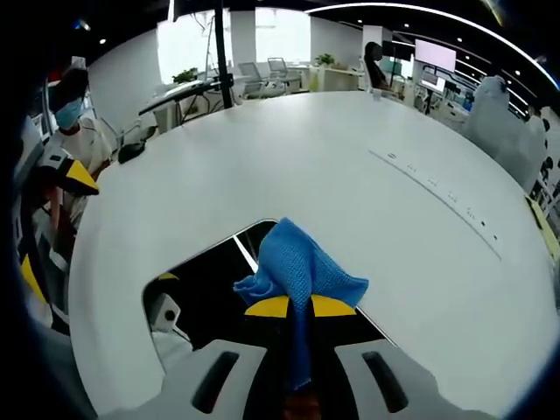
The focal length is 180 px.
- i need the depth for the spot at pixel column 325, row 276
(A) 11 cm (B) 25 cm
- (A) 11 cm
- How do the spot at pixel column 315, row 119 and the spot at pixel column 247, row 234 compare, which is closer to the camera?
(A) the spot at pixel column 247, row 234 (B) the spot at pixel column 315, row 119
- (A) the spot at pixel column 247, row 234
- Can you tell if the spot at pixel column 234, row 150 is more than 59 cm away from the camera?
(A) Yes (B) No
- (B) No
- Estimate depth: the spot at pixel column 180, row 162.
(A) 29 cm (B) 60 cm
- (A) 29 cm
- what is distance of the spot at pixel column 387, row 325 to the camera
(A) 11 cm (B) 21 cm (C) 6 cm
- (A) 11 cm
- Checking: how far is the spot at pixel column 180, row 238 from my camera right now?
(A) 17 cm (B) 8 cm
- (A) 17 cm
